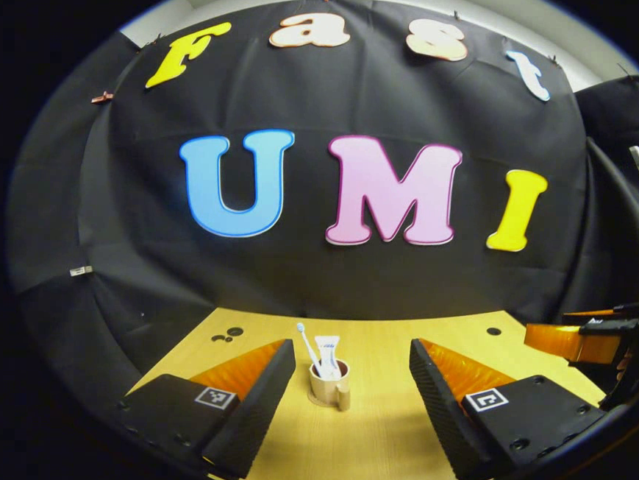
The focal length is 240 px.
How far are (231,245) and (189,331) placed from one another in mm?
432

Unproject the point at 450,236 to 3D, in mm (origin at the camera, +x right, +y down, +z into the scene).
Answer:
(353, -10, 567)

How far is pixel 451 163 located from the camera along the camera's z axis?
1.658 feet

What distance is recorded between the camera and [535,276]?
0.563 meters

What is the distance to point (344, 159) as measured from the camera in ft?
1.742

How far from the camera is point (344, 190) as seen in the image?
0.556m

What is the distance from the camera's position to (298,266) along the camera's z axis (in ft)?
2.112

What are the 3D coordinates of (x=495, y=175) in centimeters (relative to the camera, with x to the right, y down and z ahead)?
(47.4, -20.6, 49.1)

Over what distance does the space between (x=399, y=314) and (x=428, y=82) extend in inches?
31.37

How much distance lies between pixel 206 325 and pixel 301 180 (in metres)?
0.580

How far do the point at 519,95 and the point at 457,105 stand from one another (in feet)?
0.775

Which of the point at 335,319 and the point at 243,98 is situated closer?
the point at 243,98

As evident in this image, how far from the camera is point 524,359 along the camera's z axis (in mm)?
378

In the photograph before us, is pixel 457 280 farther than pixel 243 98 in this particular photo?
Yes

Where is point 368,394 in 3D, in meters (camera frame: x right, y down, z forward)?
(0.089, 0.377, 0.394)

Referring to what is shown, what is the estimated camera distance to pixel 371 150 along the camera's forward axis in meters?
0.519

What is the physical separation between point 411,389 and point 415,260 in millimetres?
383

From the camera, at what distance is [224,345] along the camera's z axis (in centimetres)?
56.3

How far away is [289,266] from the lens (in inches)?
25.38

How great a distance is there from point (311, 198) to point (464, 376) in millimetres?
535

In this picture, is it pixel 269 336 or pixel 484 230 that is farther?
pixel 269 336
